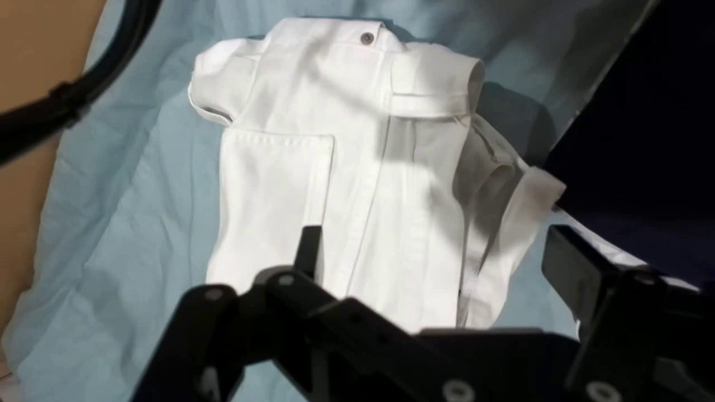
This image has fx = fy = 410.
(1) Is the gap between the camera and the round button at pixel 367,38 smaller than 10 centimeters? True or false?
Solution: false
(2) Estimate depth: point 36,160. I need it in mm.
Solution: It's about 521 millimeters away.
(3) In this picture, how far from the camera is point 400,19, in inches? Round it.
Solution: 13 inches, roughly.
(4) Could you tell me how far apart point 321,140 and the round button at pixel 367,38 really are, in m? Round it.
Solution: Roughly 0.08 meters.
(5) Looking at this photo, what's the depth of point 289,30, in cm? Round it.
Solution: Around 33 centimeters.
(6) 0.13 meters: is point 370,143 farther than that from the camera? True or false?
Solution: true
